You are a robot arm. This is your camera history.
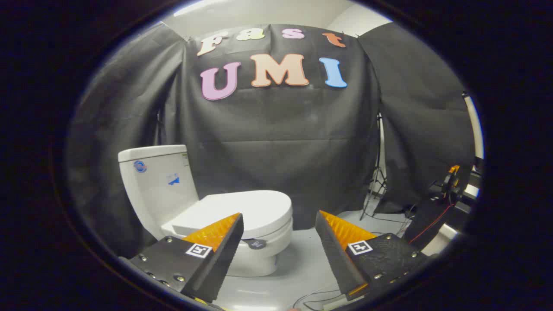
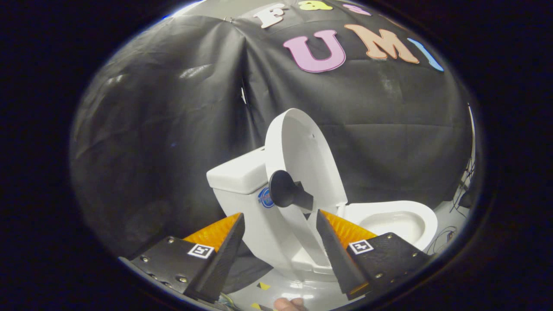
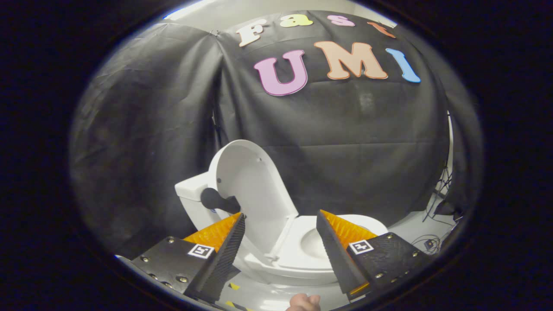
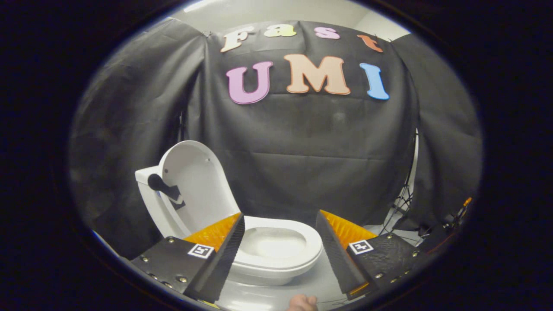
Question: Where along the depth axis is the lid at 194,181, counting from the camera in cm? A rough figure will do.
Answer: The scene depth at the lid at 194,181 is 46 cm.

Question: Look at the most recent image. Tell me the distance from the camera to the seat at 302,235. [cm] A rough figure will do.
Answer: Measured from the camera, the seat at 302,235 is 46 cm away.

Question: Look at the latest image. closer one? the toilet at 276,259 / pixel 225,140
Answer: In the depth comparison of the toilet at 276,259 and pixel 225,140, the closer one is the toilet at 276,259.

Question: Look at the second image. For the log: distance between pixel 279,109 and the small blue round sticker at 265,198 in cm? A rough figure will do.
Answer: The distance from pixel 279,109 to the small blue round sticker at 265,198 is 63 cm.

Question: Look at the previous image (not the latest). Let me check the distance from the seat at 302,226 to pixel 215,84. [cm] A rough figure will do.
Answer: The distance separating the seat at 302,226 and pixel 215,84 is roughly 99 cm.

